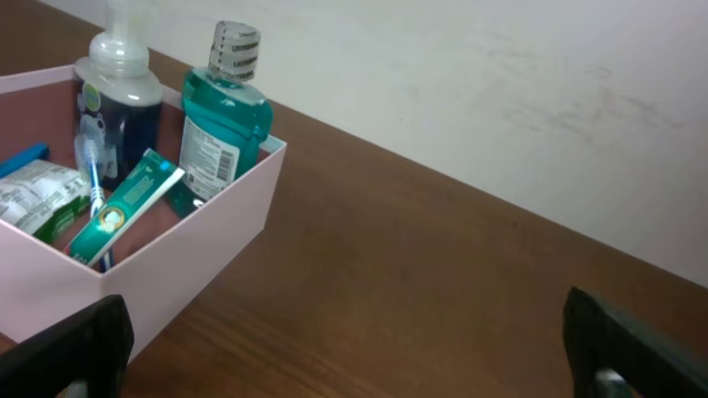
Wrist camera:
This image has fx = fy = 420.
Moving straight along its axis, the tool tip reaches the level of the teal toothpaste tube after 0.222 metres.
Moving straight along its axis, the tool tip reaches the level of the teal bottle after 0.213 metres.
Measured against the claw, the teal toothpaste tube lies left.
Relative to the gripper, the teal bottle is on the left.
